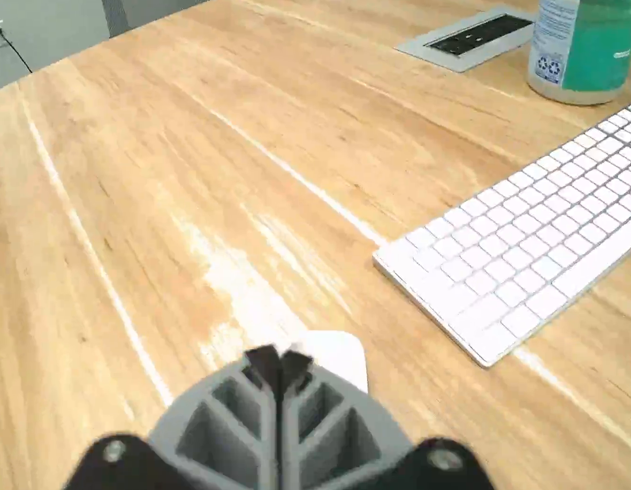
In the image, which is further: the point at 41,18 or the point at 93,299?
the point at 41,18

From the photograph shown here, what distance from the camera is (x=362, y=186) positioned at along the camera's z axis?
42.1 centimetres

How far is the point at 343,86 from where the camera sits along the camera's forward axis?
0.562 metres

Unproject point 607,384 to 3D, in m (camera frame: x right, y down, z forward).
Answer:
(0.176, 0.084, 0.268)

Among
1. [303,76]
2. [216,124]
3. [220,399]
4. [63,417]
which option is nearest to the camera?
[220,399]

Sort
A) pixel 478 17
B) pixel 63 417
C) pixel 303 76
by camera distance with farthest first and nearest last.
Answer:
1. pixel 478 17
2. pixel 303 76
3. pixel 63 417

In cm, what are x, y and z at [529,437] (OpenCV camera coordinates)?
(12.0, 10.7, 25.2)

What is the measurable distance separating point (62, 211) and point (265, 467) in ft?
1.438

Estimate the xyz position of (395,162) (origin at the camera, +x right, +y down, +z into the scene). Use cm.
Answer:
(7.8, -7.9, 44.2)

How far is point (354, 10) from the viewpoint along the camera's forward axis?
0.761 m

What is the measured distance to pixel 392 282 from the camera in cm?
33.9

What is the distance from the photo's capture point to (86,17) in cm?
223.8

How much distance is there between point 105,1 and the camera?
3.206 ft

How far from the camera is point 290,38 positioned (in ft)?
2.295

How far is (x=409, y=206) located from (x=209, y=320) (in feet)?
0.630

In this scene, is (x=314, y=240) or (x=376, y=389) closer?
(x=376, y=389)

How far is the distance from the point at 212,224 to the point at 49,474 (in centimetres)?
22.8

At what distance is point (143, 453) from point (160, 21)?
0.945 metres

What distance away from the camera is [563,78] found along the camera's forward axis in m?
0.474

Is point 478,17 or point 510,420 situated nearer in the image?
point 510,420

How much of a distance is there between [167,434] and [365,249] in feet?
0.957

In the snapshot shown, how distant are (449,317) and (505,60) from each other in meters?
0.422

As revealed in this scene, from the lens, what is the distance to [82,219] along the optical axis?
0.425 meters
